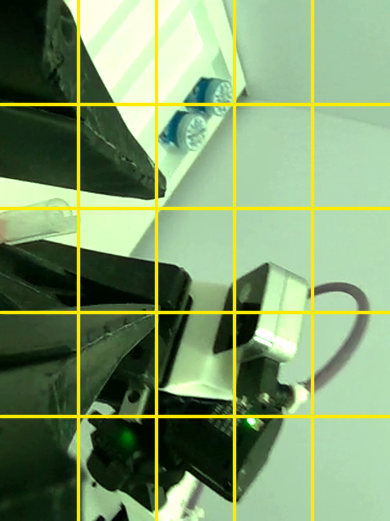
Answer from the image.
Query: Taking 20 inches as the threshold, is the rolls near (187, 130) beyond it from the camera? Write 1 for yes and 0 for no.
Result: 1
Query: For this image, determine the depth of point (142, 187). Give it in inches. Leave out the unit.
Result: 5.3
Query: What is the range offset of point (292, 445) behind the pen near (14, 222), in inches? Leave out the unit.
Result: 21.5
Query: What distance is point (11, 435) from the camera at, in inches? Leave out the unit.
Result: 1.6
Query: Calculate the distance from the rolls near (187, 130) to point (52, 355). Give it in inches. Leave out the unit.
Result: 31.0
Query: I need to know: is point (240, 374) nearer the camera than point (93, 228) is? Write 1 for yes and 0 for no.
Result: 1
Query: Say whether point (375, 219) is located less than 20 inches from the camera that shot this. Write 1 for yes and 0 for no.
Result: 0
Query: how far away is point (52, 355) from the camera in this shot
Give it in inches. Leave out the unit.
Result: 2.6
